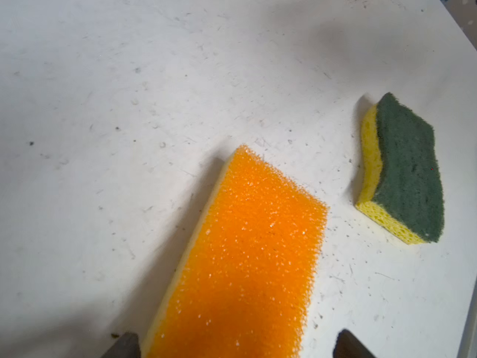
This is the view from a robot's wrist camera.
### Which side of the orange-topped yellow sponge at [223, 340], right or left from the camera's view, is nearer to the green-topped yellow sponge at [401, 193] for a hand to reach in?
right

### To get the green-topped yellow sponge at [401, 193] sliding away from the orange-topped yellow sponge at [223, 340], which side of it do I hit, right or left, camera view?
left

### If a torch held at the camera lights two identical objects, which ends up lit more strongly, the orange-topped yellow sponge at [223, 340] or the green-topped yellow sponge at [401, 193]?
the orange-topped yellow sponge

